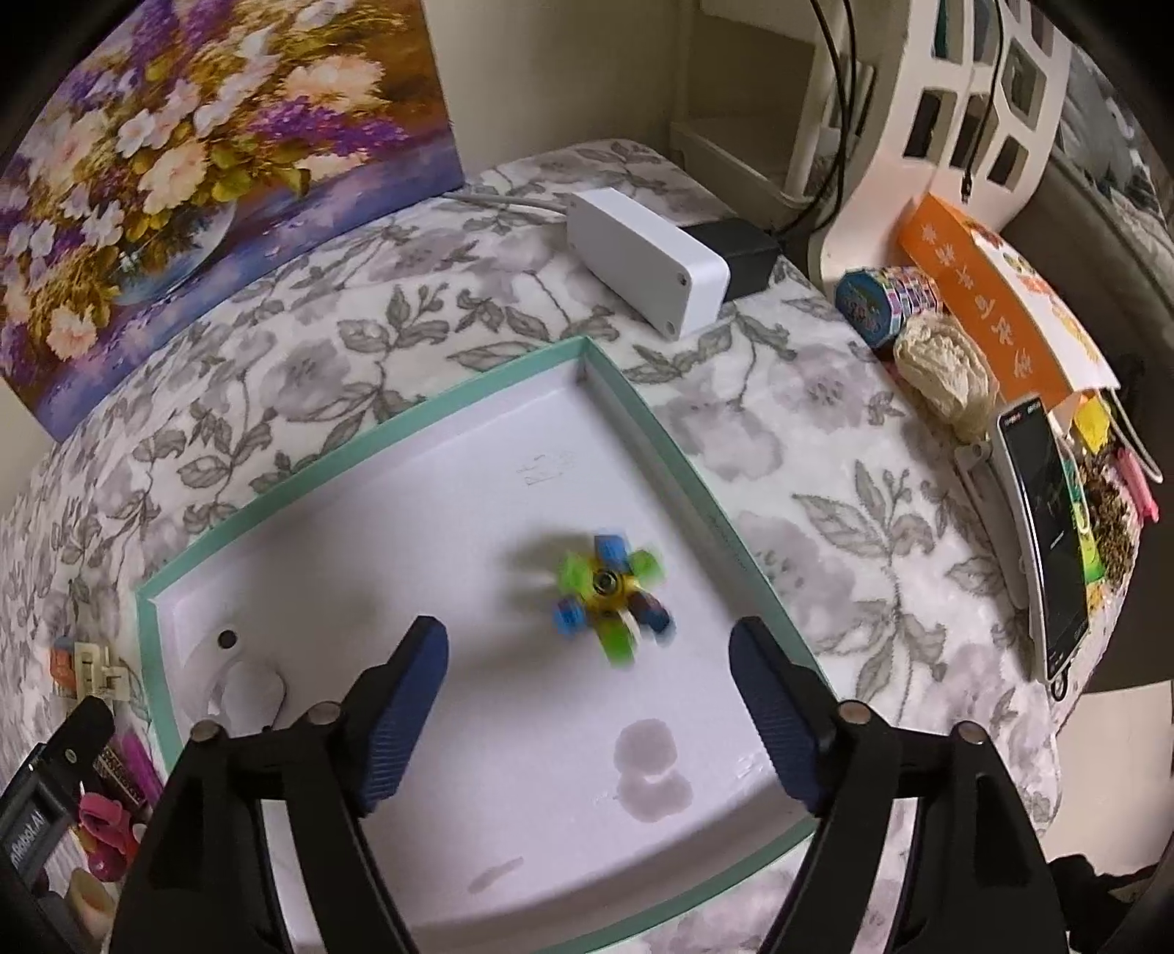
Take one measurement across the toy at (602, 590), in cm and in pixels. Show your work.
True size ~ 5.0 cm
Edges: (562, 564), (670, 633)
Size in the image = sqrt((670 - 562)**2 + (633 - 564)**2) = 128 px
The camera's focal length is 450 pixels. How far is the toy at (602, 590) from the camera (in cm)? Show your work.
Depth = focal length * true size / size in the image = 450 * 5.0 / 128 = 17.6 cm
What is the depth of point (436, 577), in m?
0.186
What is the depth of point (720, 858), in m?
0.135
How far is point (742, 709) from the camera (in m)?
0.160
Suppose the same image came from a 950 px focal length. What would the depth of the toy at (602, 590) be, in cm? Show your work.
Depth = focal length * true size / size in the image = 950 * 5.0 / 128 = 37.1 cm
